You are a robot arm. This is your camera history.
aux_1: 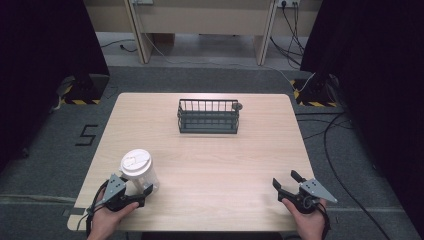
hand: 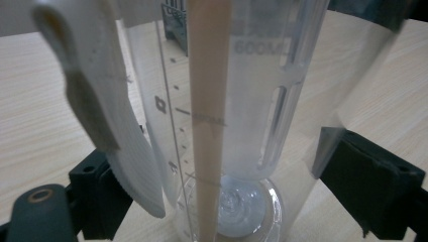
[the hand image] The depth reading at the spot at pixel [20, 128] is 7.4 in.
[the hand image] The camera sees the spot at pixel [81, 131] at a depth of 7.4 in.
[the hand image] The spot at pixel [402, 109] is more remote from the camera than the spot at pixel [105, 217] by 5.8 in.
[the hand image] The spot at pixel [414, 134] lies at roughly 7.4 in from the camera.
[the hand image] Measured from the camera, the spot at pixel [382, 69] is 11.3 in away.
